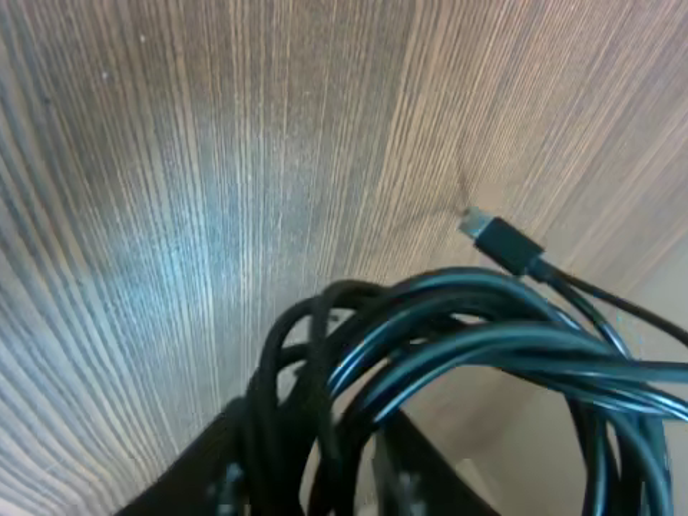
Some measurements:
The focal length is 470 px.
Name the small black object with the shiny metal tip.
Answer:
A cable connector
closest to cam between the point at (179, 336) and the point at (68, 205)? Answer in a sentence.
Answer:
Checking the point at (179, 336) against the point at (68, 205), the one with less depth is the point at (68, 205).
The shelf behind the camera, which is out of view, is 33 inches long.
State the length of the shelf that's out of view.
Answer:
The shelf is 33 inches long.
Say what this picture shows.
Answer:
A coiled bundle of black cable with a metal-tipped connector is seen close up against a striped wood-grain surface.
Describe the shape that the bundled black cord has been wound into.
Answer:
Looped, roughly circular coils
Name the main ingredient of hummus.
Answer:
Chickpeas
